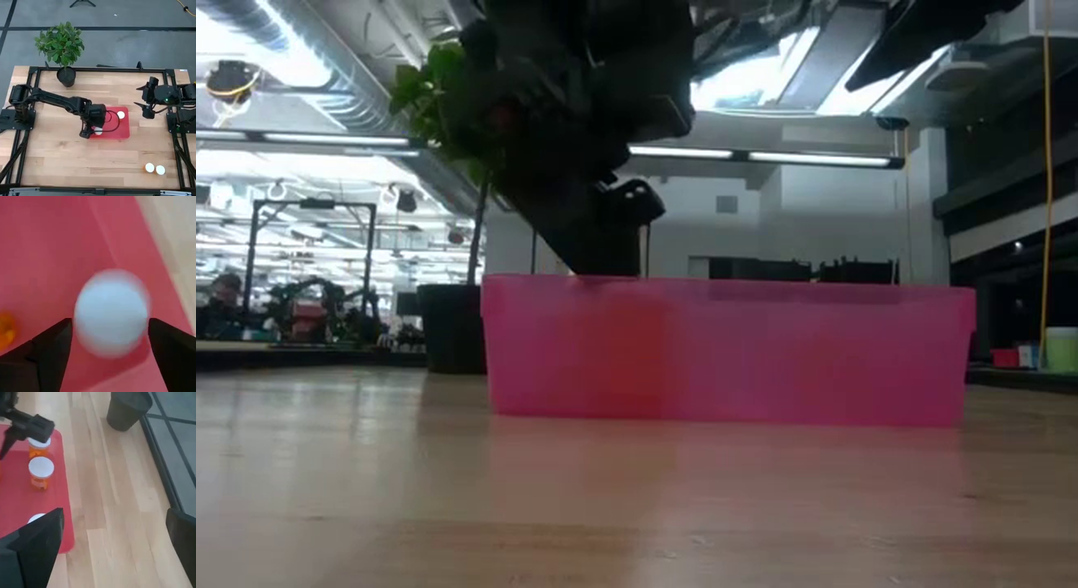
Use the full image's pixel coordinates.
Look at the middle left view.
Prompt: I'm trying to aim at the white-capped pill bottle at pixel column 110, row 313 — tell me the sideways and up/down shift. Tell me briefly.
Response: Just 0.002 meters left and 0.010 meters up.

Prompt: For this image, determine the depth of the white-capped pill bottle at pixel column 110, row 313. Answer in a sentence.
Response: I'd say 0.103 meters.

